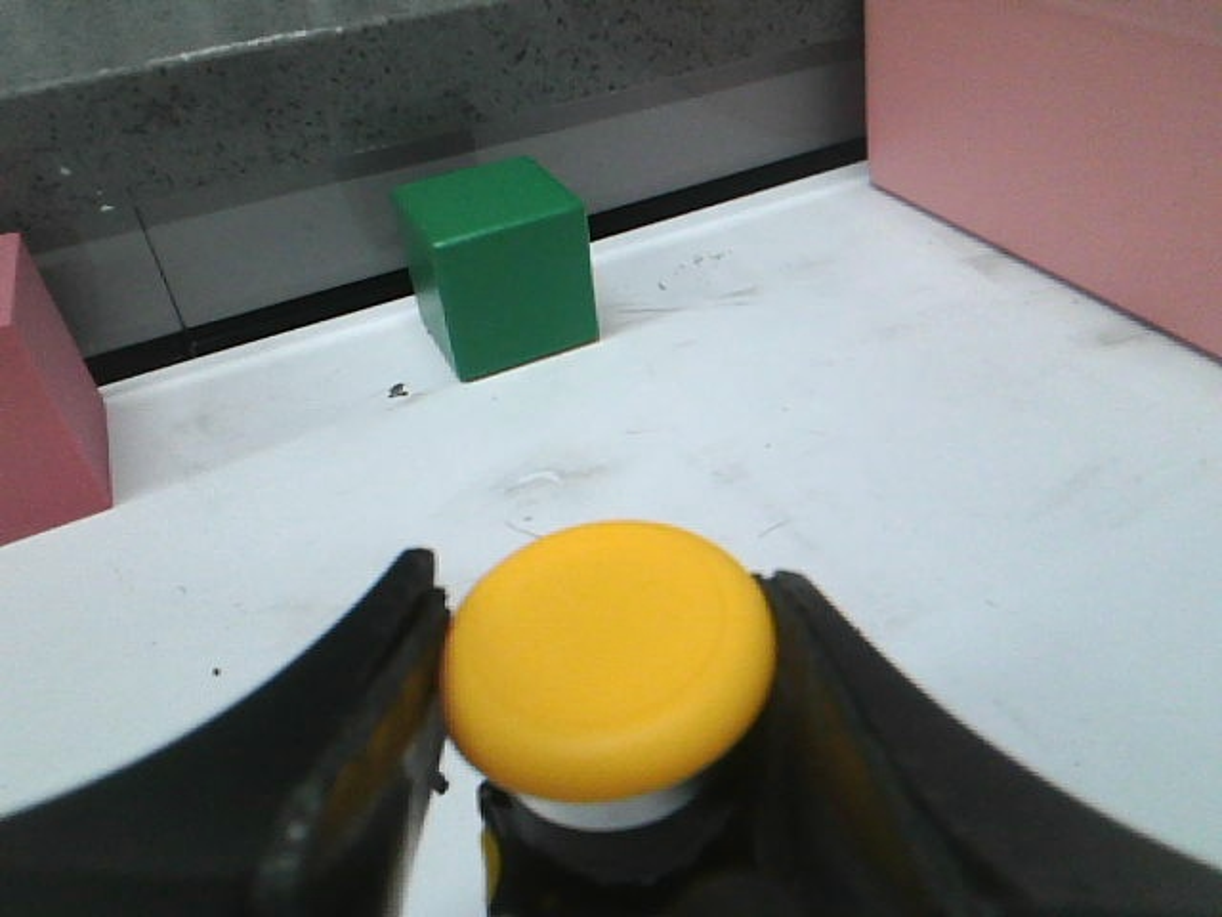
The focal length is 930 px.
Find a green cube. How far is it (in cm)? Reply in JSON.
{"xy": [493, 234], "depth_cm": 27.3}
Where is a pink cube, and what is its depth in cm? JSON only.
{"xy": [52, 411], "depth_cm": 23.9}
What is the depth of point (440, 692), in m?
0.106
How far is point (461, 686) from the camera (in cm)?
10.2
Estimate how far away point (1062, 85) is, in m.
0.276
